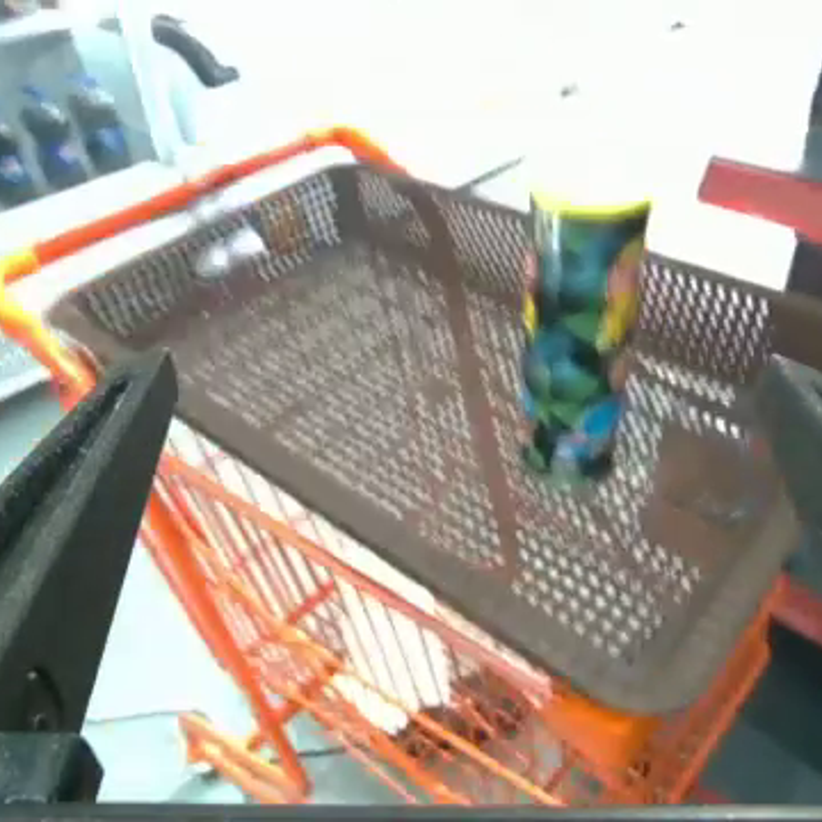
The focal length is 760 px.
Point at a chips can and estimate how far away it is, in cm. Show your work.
Position in the image: (576, 332)
Endpoints: (526, 335), (624, 342)
Size in pixels = sqrt((624 - 526)^2 + (342 - 335)^2) = 98 px
Actual size: about 5.6 cm
Depth = focal length * actual size / size in pixels = 760 * 5.6 / 98 = 43.4 cm
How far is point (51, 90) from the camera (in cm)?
170.3
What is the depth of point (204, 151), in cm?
173.8
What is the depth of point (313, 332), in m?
0.66
